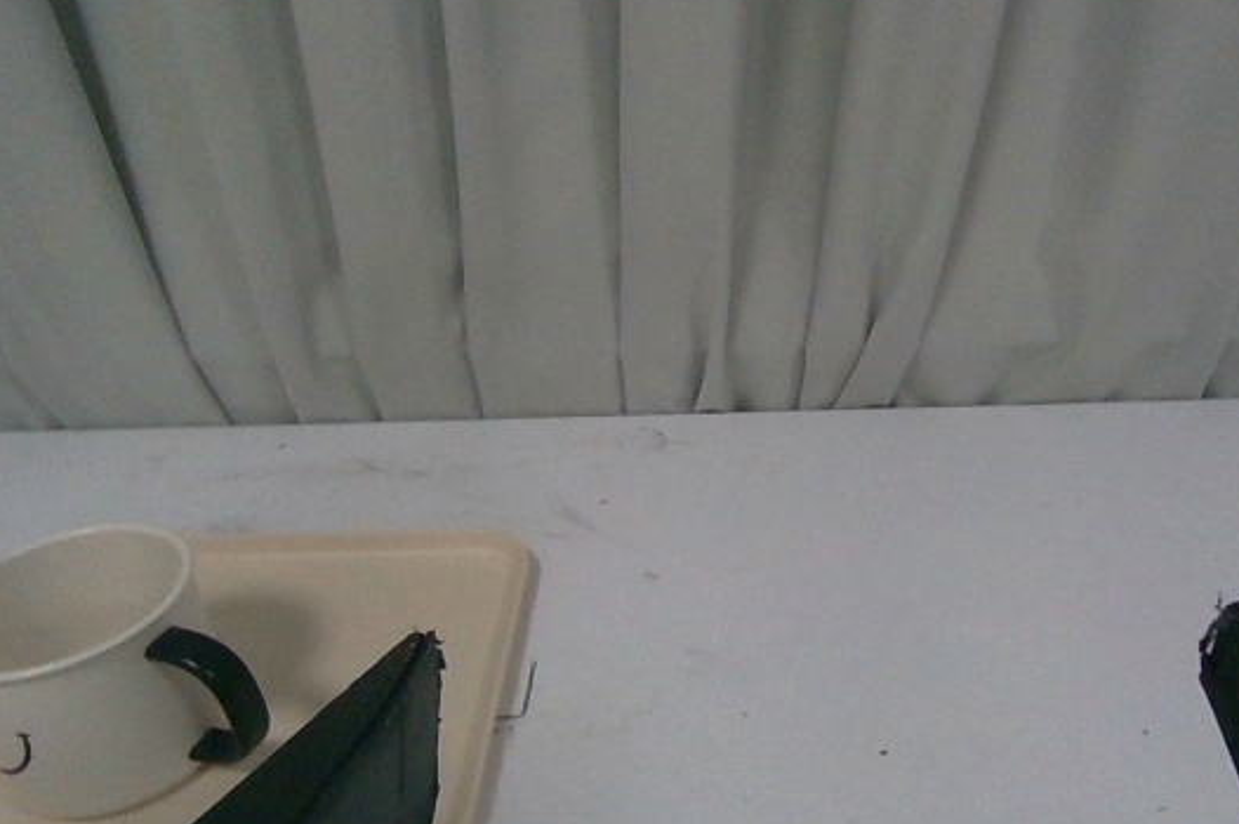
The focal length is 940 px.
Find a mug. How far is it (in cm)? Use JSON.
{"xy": [93, 674], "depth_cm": 34.4}
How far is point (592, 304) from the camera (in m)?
0.600
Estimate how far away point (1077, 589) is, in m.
0.509
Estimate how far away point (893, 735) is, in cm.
42.4
